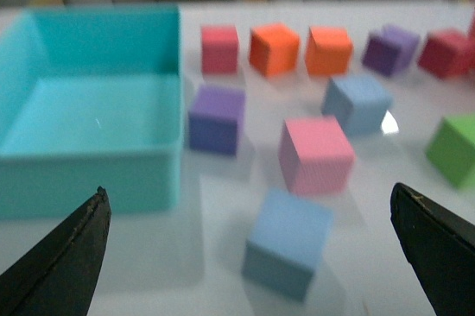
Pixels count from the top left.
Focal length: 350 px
Prompt: Left or right of the gripper: the teal bin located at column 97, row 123?
Response: left

Prompt: How much farther forward along the gripper's axis is the teal bin than the fingertips? Use millimetres. Roughly is fine. Number only.
Response: 323

Prompt: how much do we translate the arm in the plane at right angles to the fingers to target the blue block located at column 287, row 241
Use millimetres. Roughly is fine.
Response: 53 to the right; 153 down

Prompt: How deep is the blue block located at column 287, row 241 relative to the fingertips, in the gripper's pointing direction? Use millimetres. Roughly is fine. Number only.
Response: 107

